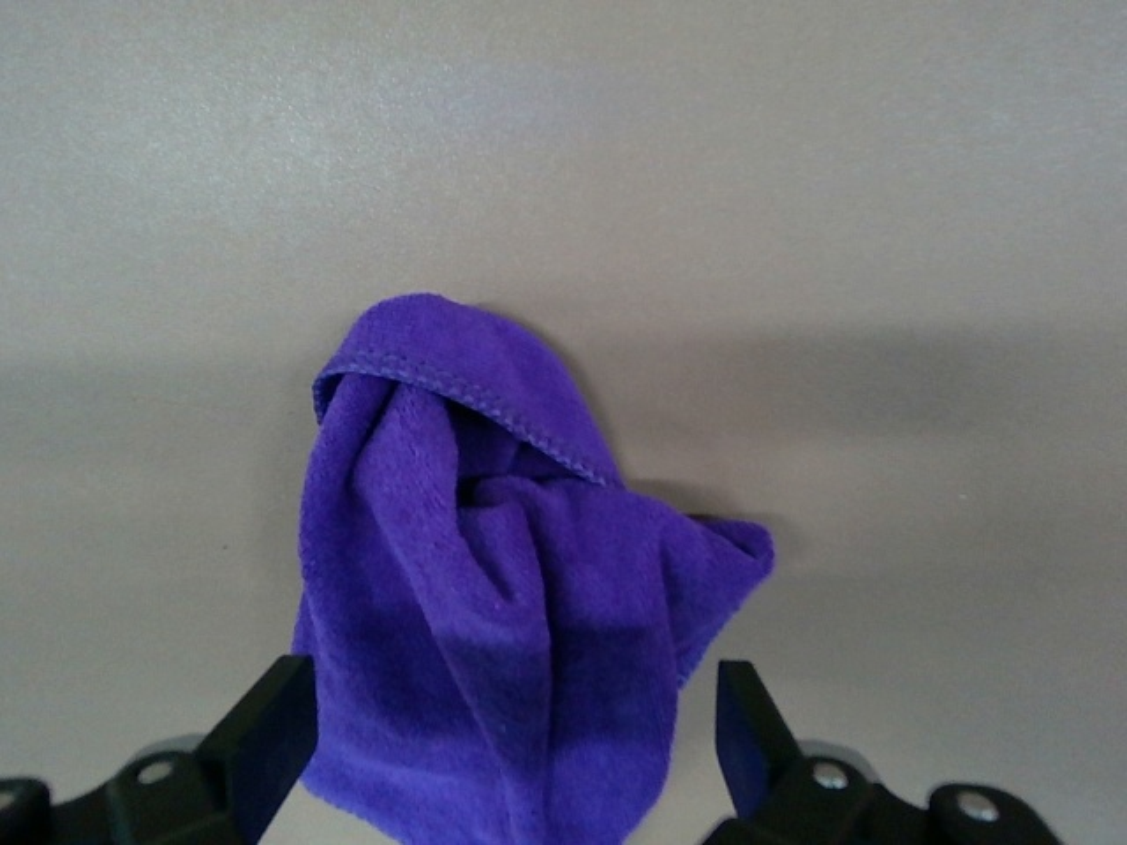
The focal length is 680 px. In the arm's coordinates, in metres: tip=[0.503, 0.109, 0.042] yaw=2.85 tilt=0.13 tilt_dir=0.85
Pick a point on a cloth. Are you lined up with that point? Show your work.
Cloth: at (476, 601)
Going straight down, the gripper lands at: (522, 673)
Offset right in the image ≈ -0.010 m
Offset up in the image ≈ 0.022 m
Image right, in the arm's axes = (cos(yaw), sin(yaw)) = (cos(2.85), sin(2.85)) = (-0.958, 0.287)
Image up, in the arm's axes = (-sin(yaw), cos(yaw)) = (-0.287, -0.958)
Move = offset right × image right + offset up × image up = -0.010 × (-0.958, 0.287) + 0.022 × (-0.287, -0.958) = (0.003, -0.024) m
New position = tip + move = (0.503, 0.109) + (0.003, -0.024) = (0.506, 0.085) m
Length of the move = √(0.003² + (-0.024)²) = 0.024 m
Lined up (within 0.02 m)? 0.024 ≥ 0.02, so no
